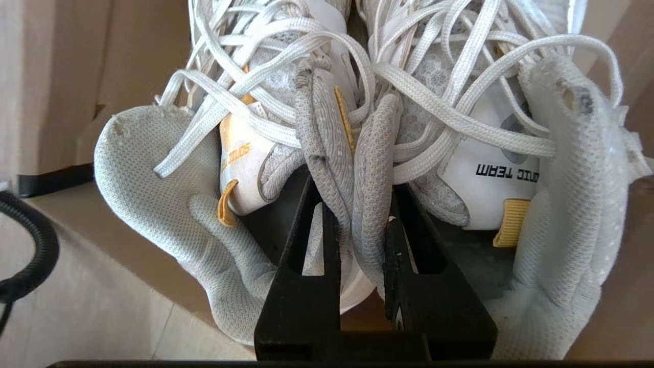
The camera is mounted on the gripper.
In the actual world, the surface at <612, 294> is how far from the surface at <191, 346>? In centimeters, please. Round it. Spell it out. forty centimetres
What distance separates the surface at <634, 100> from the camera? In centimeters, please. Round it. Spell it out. eighteen centimetres
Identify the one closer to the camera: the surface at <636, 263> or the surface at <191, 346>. the surface at <636, 263>
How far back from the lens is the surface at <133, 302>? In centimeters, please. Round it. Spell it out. forty-one centimetres
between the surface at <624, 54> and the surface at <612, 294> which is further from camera the surface at <612, 294>
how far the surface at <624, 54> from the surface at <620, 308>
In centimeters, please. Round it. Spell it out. sixteen centimetres
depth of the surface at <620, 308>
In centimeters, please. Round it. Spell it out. twenty-one centimetres
